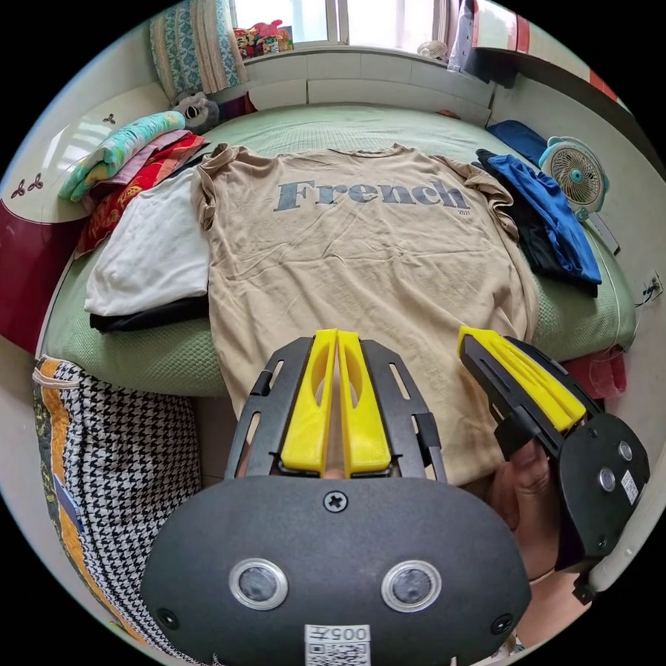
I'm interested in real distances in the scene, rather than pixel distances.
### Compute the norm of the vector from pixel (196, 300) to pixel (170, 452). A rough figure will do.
51 cm

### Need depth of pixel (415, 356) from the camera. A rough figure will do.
22 cm

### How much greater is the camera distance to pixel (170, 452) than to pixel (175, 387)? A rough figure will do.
15 cm

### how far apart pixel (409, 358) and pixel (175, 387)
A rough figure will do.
35 cm

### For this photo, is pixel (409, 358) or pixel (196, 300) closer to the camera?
Pixel (409, 358)

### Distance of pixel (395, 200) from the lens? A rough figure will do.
33 cm

